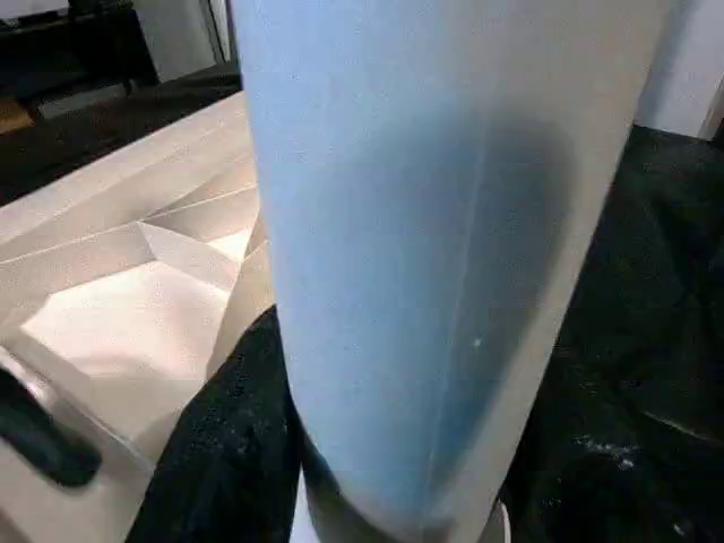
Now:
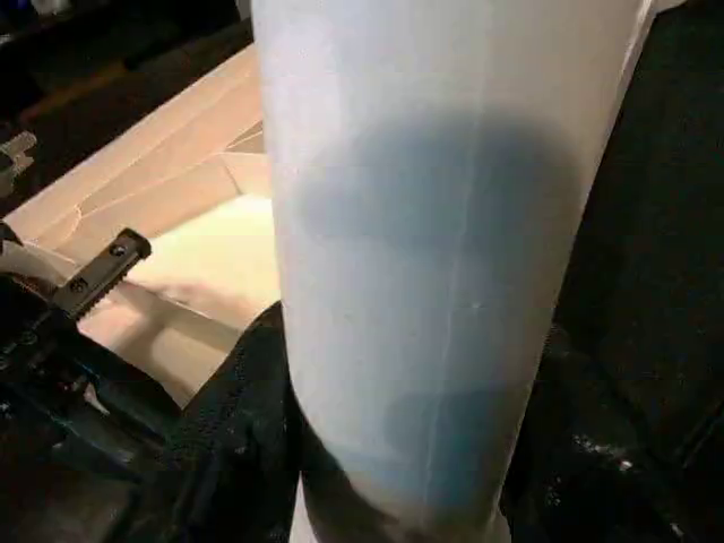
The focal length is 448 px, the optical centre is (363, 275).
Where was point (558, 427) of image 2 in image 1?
on the gripper
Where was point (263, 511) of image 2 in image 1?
on the gripper
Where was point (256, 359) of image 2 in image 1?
on the gripper
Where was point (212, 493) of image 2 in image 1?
on the gripper
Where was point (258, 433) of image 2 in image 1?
on the gripper
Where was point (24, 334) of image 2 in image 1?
out of view
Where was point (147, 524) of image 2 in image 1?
on the gripper
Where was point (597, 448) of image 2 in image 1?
on the gripper
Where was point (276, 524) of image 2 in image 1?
on the gripper
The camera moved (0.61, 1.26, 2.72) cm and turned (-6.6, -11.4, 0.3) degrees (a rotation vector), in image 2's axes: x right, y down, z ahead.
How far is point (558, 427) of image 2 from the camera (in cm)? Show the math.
In image 1: it moves with the camera, so can't triangulate
Estimated depth ≈ 6.4 cm
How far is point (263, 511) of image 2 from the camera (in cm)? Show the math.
In image 1: it moves with the camera, so can't triangulate
Estimated depth ≈ 6.3 cm
